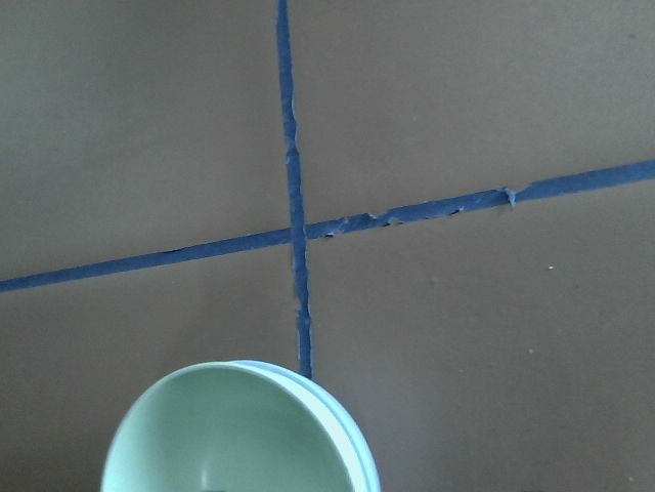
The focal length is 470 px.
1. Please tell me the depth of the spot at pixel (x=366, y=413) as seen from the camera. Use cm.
Around 27.0 centimetres.
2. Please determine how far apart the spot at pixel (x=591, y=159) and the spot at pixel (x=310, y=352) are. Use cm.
Around 19.1 centimetres.
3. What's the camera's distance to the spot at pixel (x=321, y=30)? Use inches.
Around 12.9 inches.
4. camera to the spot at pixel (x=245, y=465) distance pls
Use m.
Around 0.275 metres.
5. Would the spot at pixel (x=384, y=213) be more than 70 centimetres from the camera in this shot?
No.
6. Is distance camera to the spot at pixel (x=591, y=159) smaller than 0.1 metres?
No.
